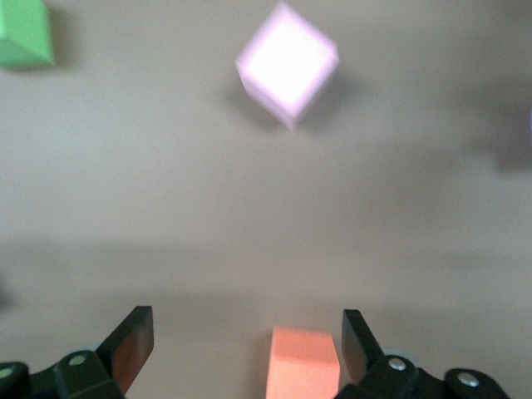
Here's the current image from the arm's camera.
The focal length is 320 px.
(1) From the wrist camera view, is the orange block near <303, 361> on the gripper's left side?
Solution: no
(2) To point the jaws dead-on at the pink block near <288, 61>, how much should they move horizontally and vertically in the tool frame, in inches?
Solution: right: 1.0in, then up: 6.6in
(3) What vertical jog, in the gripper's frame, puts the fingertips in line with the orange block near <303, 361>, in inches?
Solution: down: 3.1in
